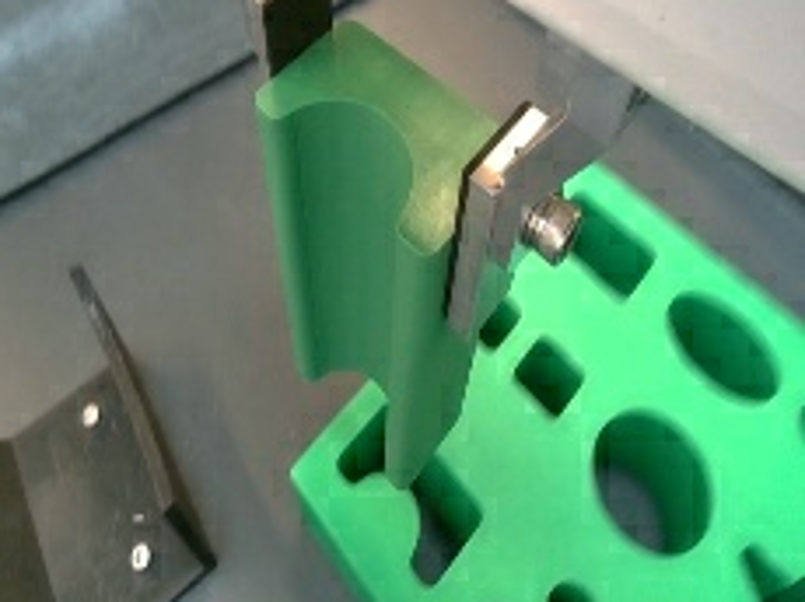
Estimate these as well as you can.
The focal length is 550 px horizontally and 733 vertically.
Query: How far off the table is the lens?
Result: ~298 millimetres
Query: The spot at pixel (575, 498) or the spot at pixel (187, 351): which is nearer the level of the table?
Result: the spot at pixel (187, 351)
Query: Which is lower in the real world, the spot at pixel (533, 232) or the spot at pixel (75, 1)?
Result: the spot at pixel (75, 1)
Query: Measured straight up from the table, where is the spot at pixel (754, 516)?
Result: ~51 millimetres
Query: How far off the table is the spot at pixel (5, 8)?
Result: ~66 millimetres
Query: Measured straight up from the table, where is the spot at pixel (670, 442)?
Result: ~41 millimetres
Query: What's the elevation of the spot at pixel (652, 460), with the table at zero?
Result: ~25 millimetres
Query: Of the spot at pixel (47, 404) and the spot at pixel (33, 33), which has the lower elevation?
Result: the spot at pixel (47, 404)
